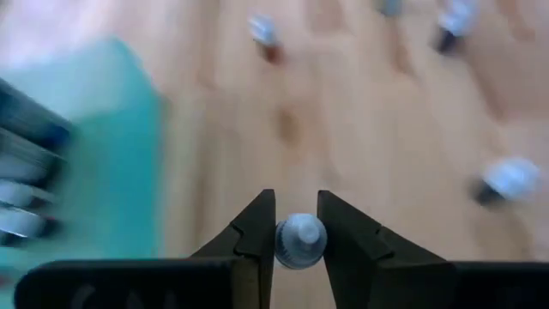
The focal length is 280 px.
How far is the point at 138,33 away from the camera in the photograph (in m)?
0.341

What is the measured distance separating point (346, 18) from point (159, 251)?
27.8cm

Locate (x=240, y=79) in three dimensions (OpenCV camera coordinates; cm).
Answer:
(-3.5, -7.7, 27.4)

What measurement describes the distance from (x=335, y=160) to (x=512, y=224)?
119 mm

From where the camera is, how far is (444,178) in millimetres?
195

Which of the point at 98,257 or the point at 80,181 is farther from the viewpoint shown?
the point at 80,181

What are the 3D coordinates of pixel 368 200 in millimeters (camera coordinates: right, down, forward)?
(66, 31, 198)

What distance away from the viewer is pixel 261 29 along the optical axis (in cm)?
24.4

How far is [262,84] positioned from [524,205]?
219 mm

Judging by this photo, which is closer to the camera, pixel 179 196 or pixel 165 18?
pixel 179 196

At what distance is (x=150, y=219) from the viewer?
0.737ft

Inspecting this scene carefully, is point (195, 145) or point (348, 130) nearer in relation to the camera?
point (348, 130)

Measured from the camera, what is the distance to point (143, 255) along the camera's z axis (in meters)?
0.212

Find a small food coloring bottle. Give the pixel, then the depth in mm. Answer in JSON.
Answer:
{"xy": [299, 240], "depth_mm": 84}

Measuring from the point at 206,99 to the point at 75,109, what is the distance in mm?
153

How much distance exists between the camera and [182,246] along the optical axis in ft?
0.687

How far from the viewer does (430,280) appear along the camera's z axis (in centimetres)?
4.5

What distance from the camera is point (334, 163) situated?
0.709 feet
